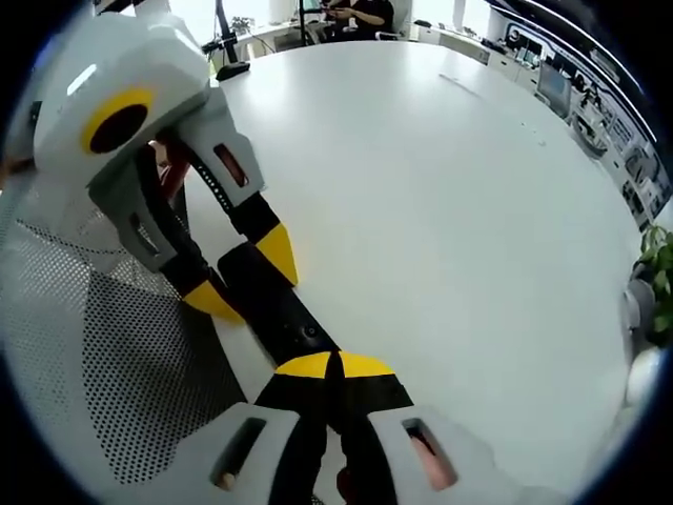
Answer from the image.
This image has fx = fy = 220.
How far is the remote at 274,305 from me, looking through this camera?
about 138 millimetres
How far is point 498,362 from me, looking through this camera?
about 122 millimetres
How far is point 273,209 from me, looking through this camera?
about 194 millimetres
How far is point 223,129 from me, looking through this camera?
about 74 millimetres
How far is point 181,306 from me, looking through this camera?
about 146 millimetres
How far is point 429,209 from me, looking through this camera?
about 186 millimetres
